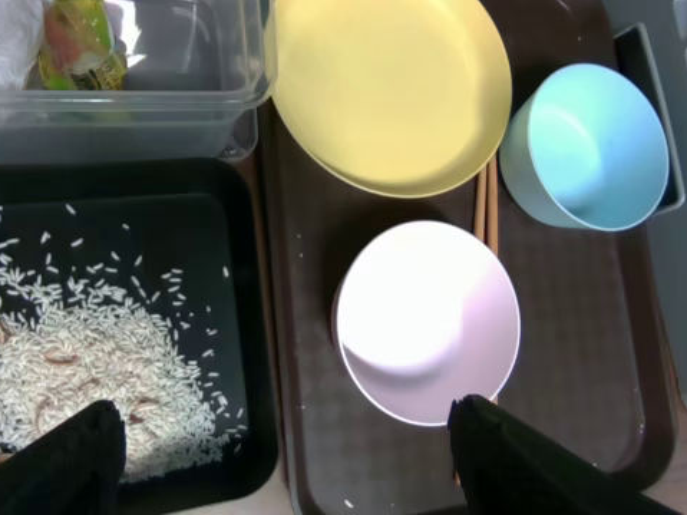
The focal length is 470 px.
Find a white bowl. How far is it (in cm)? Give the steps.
Location: (428, 322)
Edge pixels: (346, 365), (508, 277)
Size in the image = sqrt((508 - 346)^2 + (365 - 277)^2) = 184 px
Actual size: about 12.1 cm
Depth = focal length * actual size / size in the image = 470 * 12.1 / 184 = 30.9 cm
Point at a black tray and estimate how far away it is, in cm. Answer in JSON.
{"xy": [179, 200], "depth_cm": 29.7}
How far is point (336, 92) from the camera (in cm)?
32.9
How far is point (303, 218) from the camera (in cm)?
31.5
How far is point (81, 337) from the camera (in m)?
0.271
